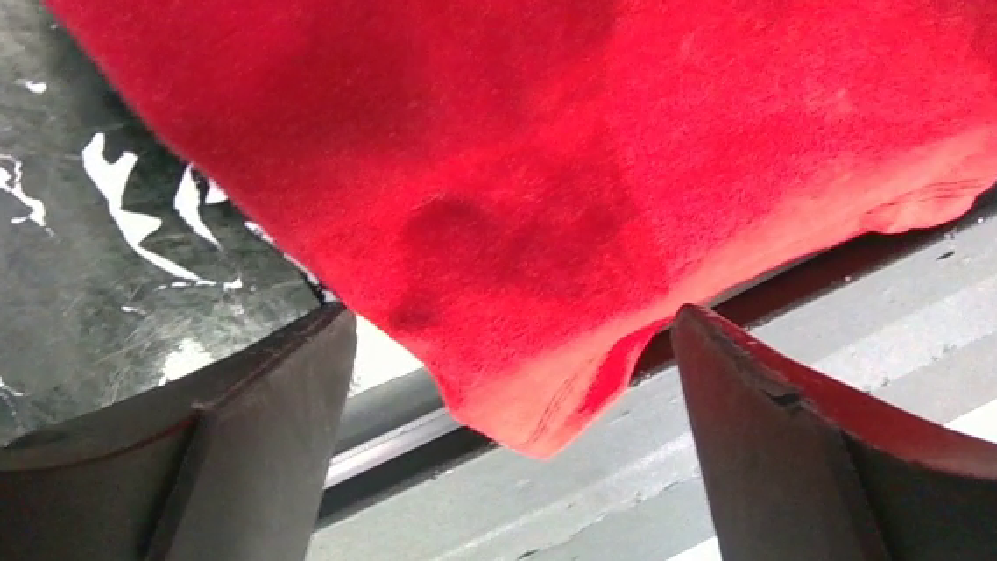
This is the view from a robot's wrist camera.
How far am I from the red cloth located at 544,74, measured at the fingertips (cm)? Number only. Answer: 5.4
